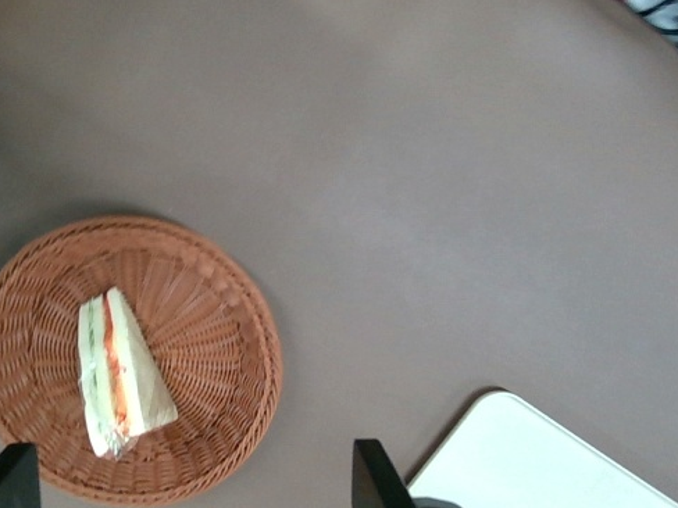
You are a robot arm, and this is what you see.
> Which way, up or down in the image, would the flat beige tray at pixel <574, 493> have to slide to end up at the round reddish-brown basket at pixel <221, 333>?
Up.
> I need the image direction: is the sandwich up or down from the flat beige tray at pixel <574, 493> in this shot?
Up.
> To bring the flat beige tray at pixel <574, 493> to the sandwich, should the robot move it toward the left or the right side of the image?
Left.
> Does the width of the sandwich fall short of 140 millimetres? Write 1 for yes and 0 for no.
1
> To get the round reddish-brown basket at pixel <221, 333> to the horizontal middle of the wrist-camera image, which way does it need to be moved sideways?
Right.
